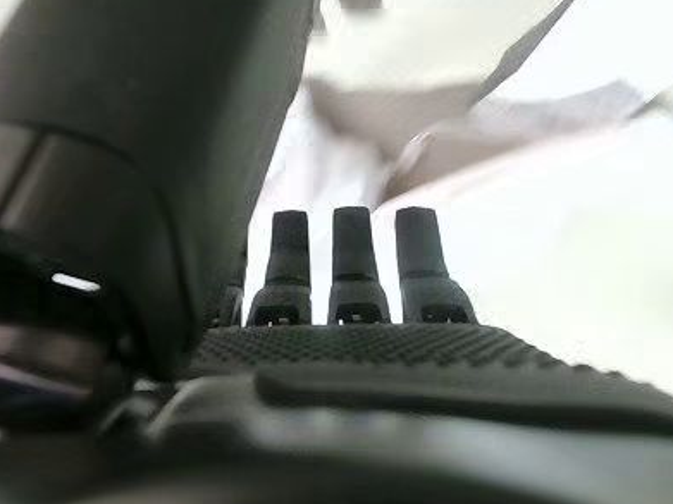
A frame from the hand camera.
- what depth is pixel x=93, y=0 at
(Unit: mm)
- 55 mm
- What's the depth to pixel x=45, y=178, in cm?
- 4.8 cm
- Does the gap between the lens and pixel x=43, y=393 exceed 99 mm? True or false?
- false
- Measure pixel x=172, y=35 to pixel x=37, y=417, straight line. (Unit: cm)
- 4.4 cm
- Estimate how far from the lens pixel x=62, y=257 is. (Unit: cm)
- 4.8 cm
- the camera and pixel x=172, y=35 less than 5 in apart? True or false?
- true
